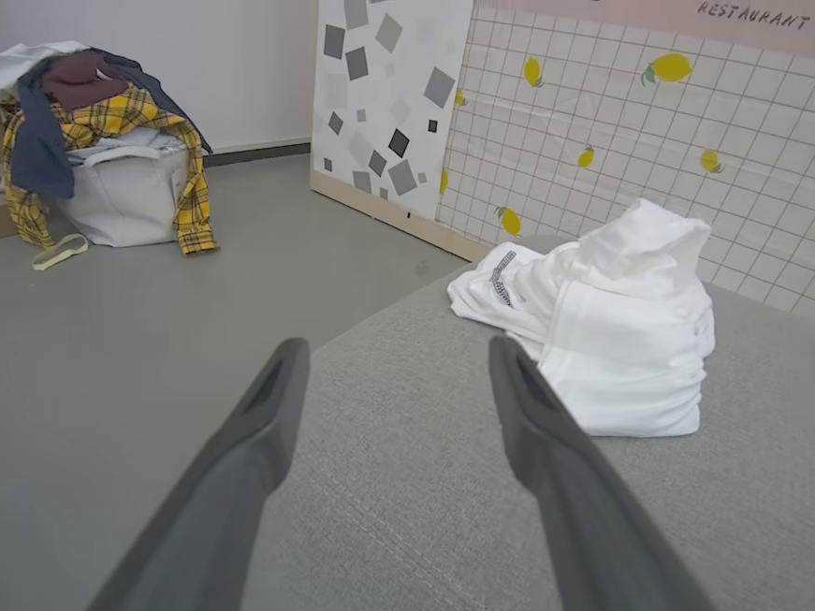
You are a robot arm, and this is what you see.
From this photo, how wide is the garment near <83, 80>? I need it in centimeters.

15.0

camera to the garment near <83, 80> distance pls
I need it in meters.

0.995

